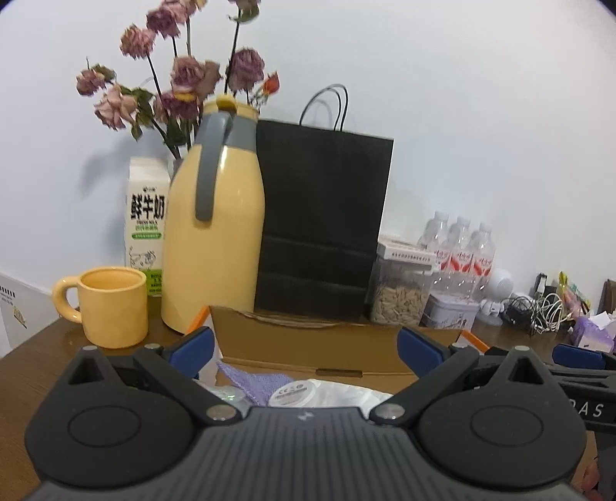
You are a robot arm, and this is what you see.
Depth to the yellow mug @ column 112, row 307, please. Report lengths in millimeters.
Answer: 268
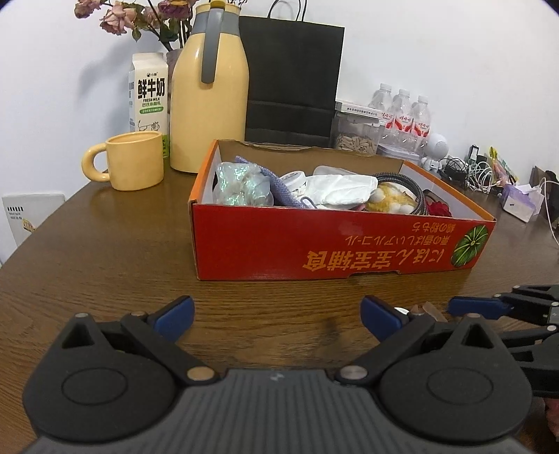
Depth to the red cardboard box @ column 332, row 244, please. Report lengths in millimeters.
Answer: 201
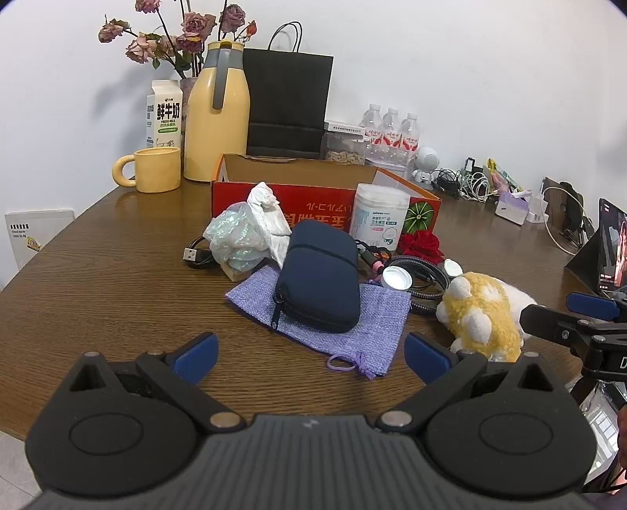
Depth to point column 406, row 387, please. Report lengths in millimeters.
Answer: 188
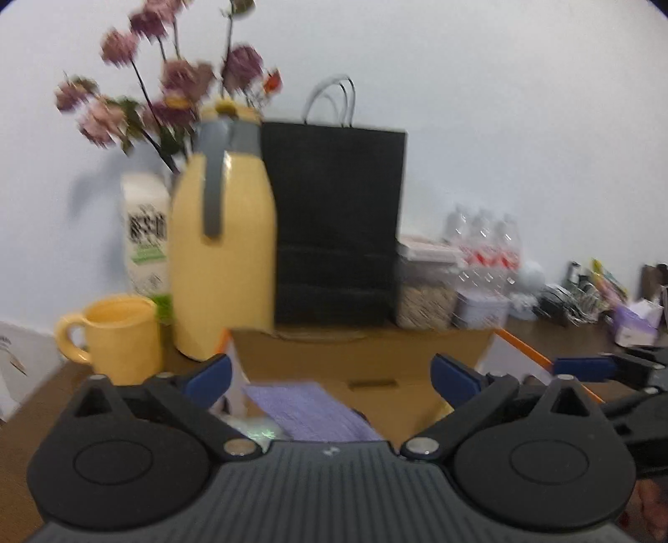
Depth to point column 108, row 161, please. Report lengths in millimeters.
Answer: 501
